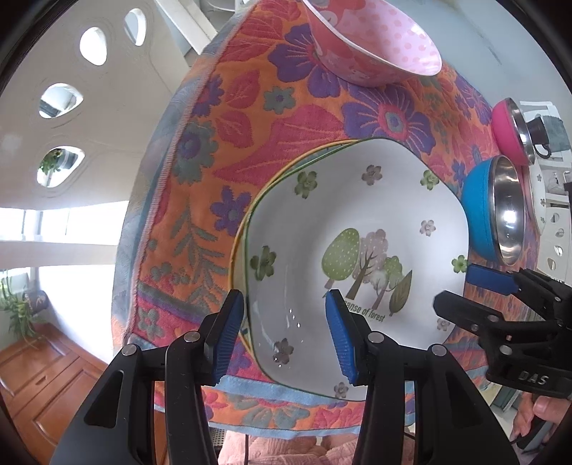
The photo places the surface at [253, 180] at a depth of 20.6 centimetres.
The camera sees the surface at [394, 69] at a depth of 14.9 centimetres.
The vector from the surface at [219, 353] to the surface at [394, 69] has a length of 26.3 centimetres.
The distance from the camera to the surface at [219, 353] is 7.5 centimetres.
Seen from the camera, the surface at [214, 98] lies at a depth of 19.3 centimetres.
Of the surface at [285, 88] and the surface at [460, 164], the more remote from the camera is the surface at [460, 164].
